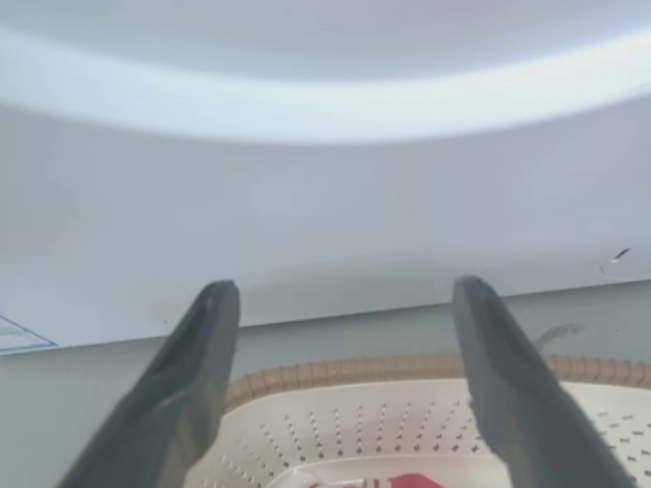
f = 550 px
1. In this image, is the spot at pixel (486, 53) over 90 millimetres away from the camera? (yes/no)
Yes
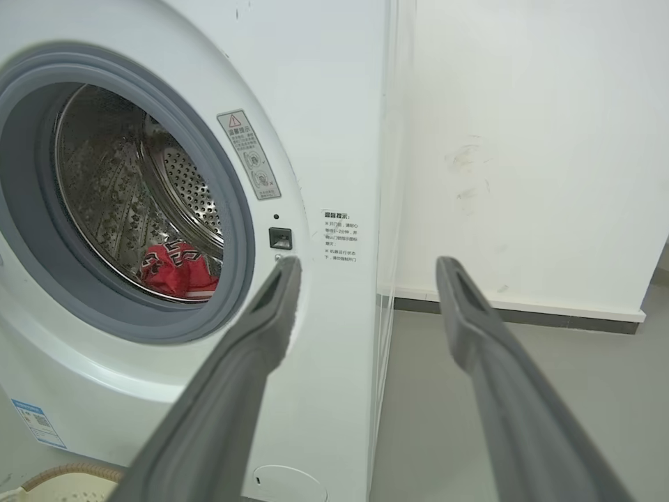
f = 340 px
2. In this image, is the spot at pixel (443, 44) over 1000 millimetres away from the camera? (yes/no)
No
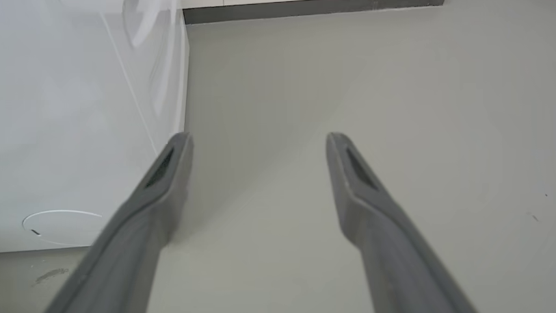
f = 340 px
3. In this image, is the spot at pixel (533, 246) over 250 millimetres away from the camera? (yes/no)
Yes
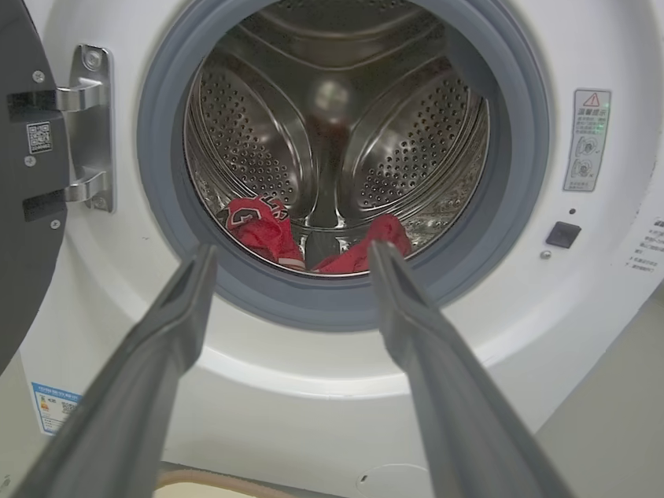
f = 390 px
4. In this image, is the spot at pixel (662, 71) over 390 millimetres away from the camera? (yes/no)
No
